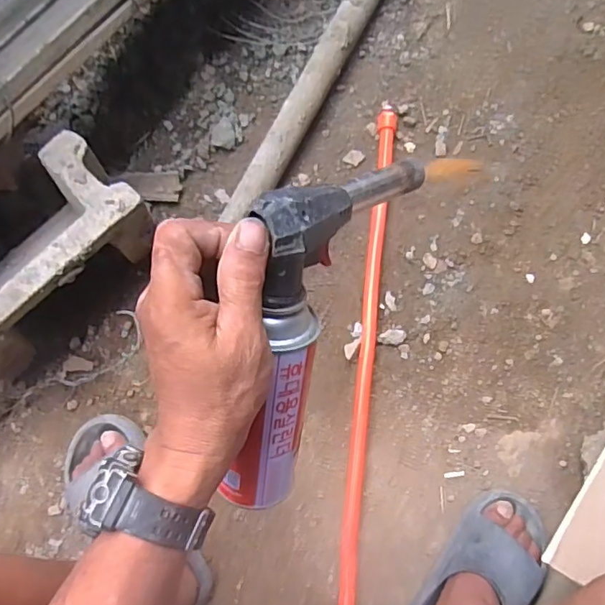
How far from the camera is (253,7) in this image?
0.920 m

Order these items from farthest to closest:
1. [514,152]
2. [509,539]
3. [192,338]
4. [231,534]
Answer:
[514,152] → [231,534] → [509,539] → [192,338]

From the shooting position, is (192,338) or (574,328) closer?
(192,338)

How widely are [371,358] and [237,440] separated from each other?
0.469 meters

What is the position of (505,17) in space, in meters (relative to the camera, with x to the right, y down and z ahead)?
(0.320, -0.441, 0.906)

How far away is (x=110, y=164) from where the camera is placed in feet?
2.859

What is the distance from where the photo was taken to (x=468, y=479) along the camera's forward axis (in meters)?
0.708

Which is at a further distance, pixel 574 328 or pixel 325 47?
pixel 325 47

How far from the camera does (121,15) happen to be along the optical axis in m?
0.729

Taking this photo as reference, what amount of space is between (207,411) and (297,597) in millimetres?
509

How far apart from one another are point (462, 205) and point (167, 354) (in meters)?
0.639

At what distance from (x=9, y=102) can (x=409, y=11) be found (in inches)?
24.16

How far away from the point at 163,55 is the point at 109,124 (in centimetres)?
14.0

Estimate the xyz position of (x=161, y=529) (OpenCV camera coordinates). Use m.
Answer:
(-0.075, 0.122, 0.280)

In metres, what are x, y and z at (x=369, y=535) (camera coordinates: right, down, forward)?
(0.089, 0.311, 0.692)

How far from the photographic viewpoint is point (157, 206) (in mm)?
841

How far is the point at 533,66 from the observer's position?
88.2cm

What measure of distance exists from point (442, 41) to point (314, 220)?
0.726m

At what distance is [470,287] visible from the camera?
79.5 cm

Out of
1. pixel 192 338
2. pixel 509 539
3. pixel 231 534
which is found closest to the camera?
pixel 192 338

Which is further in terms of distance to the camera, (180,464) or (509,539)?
(509,539)

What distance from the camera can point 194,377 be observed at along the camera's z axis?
0.931 ft

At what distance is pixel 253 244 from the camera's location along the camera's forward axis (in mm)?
296
